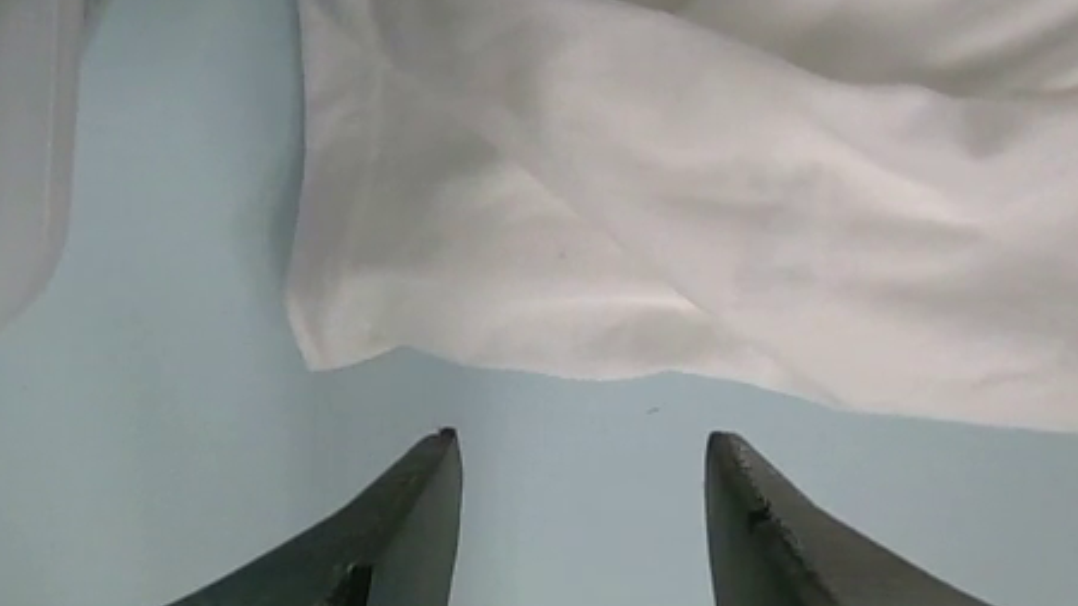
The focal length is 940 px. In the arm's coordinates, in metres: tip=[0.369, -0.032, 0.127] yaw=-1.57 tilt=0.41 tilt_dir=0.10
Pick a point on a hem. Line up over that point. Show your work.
Hem: pixel (537, 312)
Where the gripper would land: (599, 242)
Offset right in the picture: about -0.016 m
Offset up in the picture: about -0.022 m
Picture right, in the arm's axes = (cos(yaw), sin(yaw)) = (cos(-1.57), sin(-1.57)) = (0.001, -1.000)
Picture up, in the arm's axes = (-sin(yaw), cos(yaw)) = (1.000, 0.001)
Move = offset right * picture right + offset up * picture up = -0.016 * (0.001, -1.000) + (-0.022) * (1.000, 0.001) = (-0.022, 0.016) m
New position = tip + move = (0.369, -0.032) + (-0.022, 0.016) = (0.347, -0.016) m
Distance to move = sqrt((-0.022)^2 + 0.016^2) = 0.027 m
Lined up before the move (within 0.02 m)? 0.027 >= 0.02, so no
